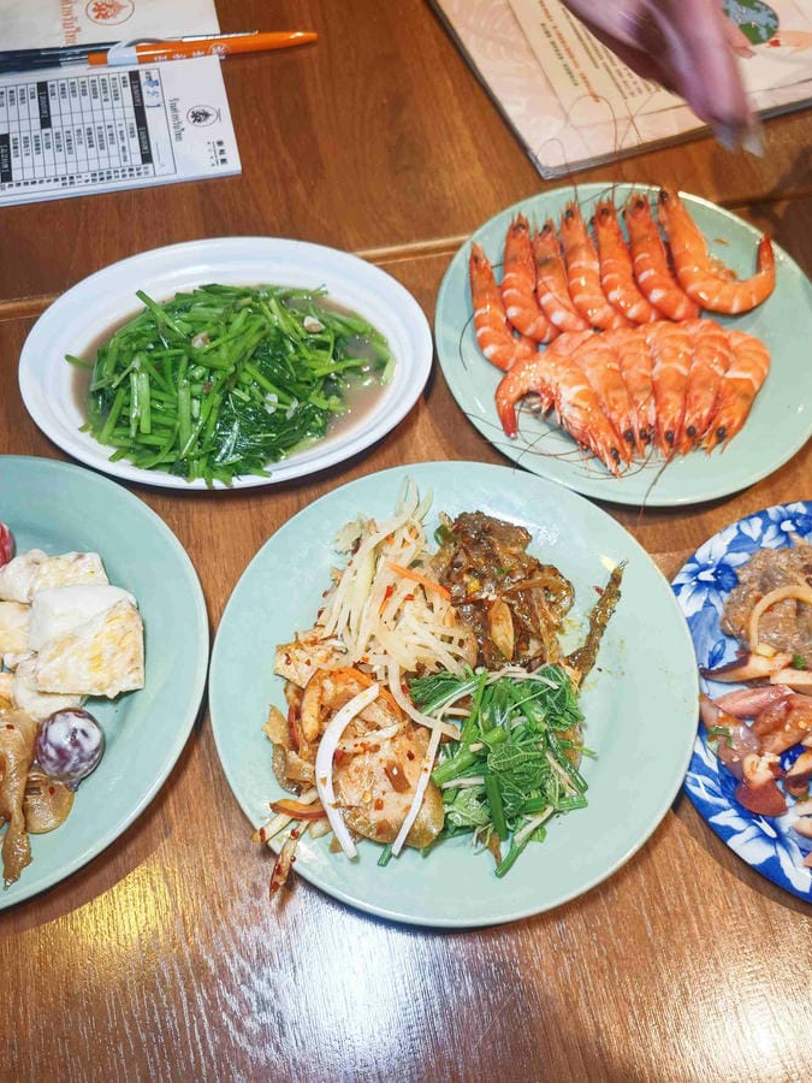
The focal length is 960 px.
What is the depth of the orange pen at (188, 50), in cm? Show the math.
Edge pixels: (87, 58), (317, 37)
Actual size across the line of sight ≈ 14.1 cm
Size in pixels = √((317 - 87)² + (58 - 37)²) = 231 px
Distance from the camera = focal length · actual size / size in pixels = 960 · 14.1 / 231 = 58.6 cm
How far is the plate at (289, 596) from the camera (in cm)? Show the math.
Edge pixels: (208, 694), (697, 694)
Actual size across the line of sight ≈ 20.9 cm
Size in pixels = 697 - 208 = 489 px
Distance from the camera = focal length · actual size / size in pixels = 960 · 20.9 / 489 = 41.0 cm
